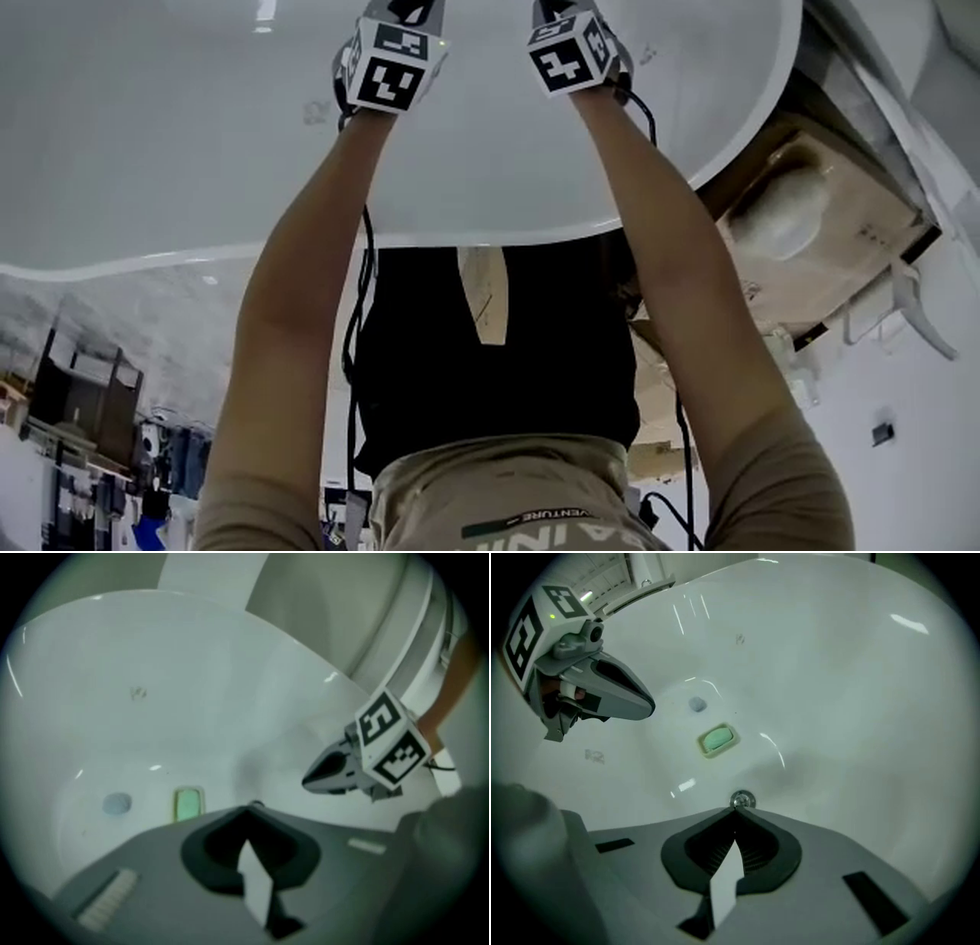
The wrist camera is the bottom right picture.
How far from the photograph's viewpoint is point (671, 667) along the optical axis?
1.552 ft

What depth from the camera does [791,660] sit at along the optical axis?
170 mm

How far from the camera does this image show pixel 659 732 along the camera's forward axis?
0.429 meters

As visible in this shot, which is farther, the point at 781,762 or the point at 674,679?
the point at 674,679

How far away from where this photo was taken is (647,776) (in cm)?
36.1

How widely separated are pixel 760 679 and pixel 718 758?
0.251 metres

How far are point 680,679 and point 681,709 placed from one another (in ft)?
0.708

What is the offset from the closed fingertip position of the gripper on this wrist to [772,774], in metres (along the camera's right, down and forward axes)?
(0.103, 0.014, 0.192)

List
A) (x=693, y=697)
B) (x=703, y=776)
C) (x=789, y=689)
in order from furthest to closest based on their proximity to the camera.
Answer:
(x=693, y=697) > (x=703, y=776) > (x=789, y=689)

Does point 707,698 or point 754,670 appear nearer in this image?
point 754,670

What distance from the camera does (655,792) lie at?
0.334 m

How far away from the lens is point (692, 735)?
39.5cm

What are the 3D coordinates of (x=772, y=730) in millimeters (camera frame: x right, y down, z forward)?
(105, -55, 327)

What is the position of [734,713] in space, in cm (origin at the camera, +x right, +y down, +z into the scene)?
(-0.9, -12.6, 40.0)

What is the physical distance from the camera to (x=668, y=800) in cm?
31.8

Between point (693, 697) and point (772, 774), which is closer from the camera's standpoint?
point (772, 774)

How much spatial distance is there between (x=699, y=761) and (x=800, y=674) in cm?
34.3

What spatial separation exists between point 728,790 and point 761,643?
37.2 cm

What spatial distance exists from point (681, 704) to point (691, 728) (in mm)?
161

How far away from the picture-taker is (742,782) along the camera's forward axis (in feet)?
1.007

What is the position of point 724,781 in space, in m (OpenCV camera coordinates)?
(-0.033, 0.092, 0.316)

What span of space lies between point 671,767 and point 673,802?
119 mm

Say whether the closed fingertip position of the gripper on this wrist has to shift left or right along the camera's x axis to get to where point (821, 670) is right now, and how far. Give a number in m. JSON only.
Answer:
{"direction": "right", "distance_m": 0.139}

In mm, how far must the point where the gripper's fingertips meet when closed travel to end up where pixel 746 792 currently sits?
201

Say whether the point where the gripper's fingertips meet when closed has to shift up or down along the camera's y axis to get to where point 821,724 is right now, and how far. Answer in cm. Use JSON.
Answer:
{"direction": "up", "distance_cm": 9.6}

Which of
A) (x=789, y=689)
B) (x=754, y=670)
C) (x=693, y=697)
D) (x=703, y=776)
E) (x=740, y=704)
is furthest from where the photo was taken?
(x=693, y=697)

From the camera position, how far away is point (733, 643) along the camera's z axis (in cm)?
26.3
